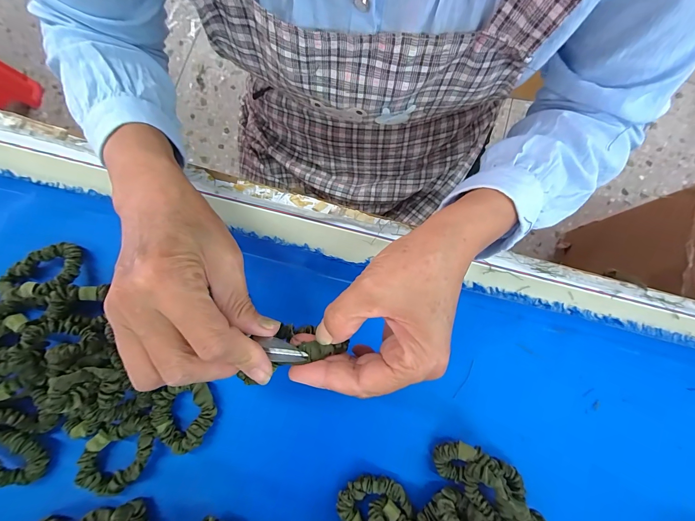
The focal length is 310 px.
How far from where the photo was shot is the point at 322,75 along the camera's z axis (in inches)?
9.89

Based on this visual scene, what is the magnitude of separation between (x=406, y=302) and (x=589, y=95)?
21.4 centimetres

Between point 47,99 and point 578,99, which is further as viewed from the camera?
point 47,99

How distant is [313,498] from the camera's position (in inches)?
10.77

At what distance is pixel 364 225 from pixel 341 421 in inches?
7.44

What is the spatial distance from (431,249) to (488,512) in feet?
0.757

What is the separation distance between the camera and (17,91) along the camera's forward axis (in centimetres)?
101.9

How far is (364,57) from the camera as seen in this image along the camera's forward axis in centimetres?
23.3

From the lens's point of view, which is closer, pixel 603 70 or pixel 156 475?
pixel 603 70

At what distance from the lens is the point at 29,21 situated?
117.5 cm

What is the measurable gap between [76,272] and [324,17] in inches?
12.49

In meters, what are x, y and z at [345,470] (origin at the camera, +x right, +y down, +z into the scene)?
(-0.002, 0.188, 0.280)

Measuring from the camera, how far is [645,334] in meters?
0.292

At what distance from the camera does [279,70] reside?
0.837 feet

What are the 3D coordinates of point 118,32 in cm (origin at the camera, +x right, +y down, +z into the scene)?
(-18.9, -18.8, 25.9)

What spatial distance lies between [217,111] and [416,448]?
4.017 ft

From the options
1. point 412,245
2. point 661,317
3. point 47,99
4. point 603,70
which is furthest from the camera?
point 47,99

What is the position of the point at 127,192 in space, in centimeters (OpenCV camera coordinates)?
(-14.4, -4.4, 20.5)

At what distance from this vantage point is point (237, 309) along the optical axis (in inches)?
7.75

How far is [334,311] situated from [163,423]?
8.46 inches

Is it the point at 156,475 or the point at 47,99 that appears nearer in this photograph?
the point at 156,475

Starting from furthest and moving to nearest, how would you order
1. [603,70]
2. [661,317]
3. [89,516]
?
[661,317] → [89,516] → [603,70]

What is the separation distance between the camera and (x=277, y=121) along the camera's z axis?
39.2 centimetres
